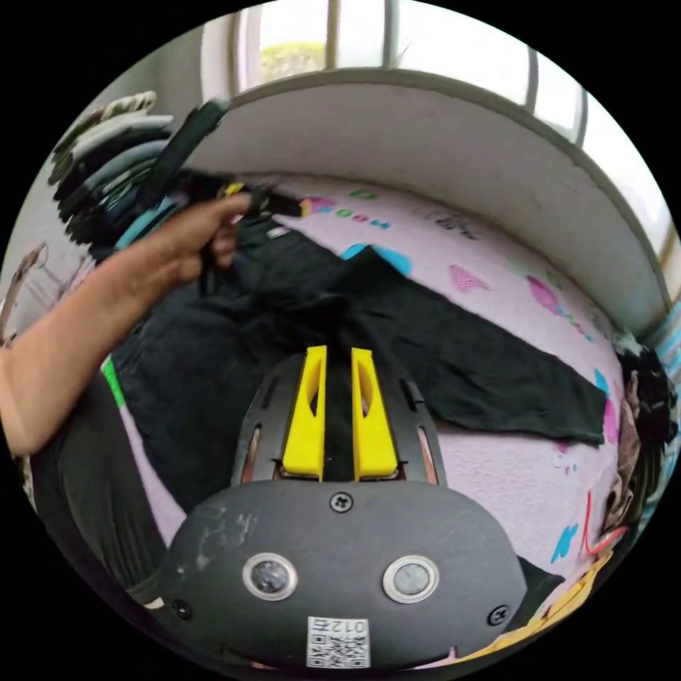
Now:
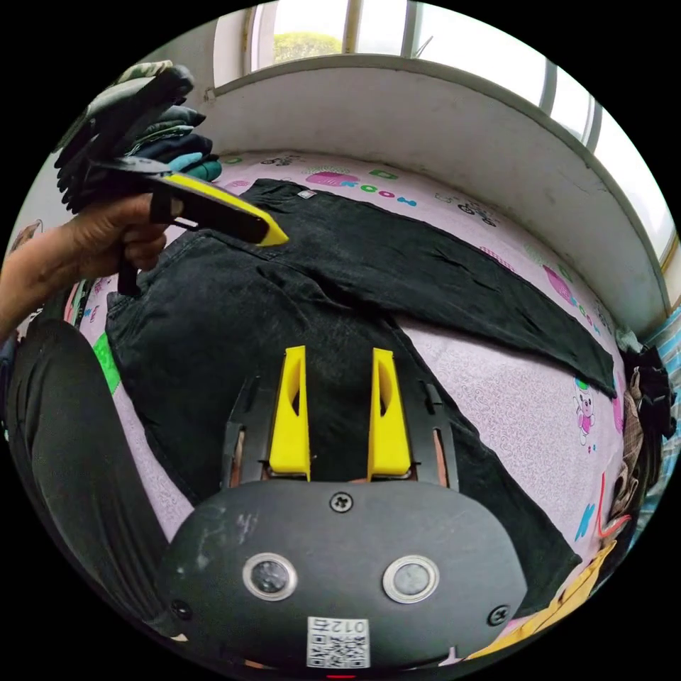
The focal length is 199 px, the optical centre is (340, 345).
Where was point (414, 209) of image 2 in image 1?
[386, 232]
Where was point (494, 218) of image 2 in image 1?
[476, 231]
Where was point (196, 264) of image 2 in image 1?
[181, 303]
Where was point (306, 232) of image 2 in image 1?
[272, 270]
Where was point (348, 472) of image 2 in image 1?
hidden
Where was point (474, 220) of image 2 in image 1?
[452, 237]
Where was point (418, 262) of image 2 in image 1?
[373, 294]
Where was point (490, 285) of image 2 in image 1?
[452, 310]
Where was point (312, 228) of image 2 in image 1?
[278, 266]
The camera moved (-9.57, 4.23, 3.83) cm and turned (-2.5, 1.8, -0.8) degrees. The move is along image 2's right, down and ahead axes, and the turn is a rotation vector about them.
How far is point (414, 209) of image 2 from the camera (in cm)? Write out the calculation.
Match in image 1: (386, 232)
Lens distortion: too large to triangulate
Depth by eye ≈ 49.3 cm
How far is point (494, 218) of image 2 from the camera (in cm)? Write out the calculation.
Match in image 1: (476, 231)
Lens distortion: too large to triangulate
Depth by eye ≈ 57.8 cm
